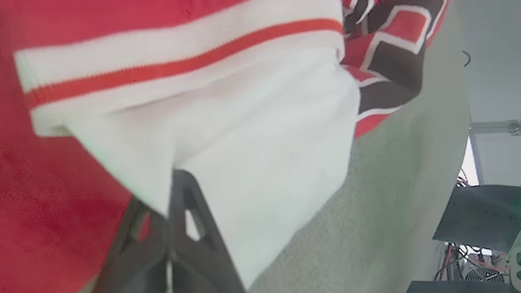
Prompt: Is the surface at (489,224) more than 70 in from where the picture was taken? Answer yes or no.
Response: no

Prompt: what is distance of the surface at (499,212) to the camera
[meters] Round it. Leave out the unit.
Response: 0.81

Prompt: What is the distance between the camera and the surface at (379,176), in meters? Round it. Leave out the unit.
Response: 0.33

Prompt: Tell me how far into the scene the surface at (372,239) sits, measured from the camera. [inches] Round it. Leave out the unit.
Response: 13

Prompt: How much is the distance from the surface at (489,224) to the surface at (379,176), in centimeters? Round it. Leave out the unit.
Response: 57

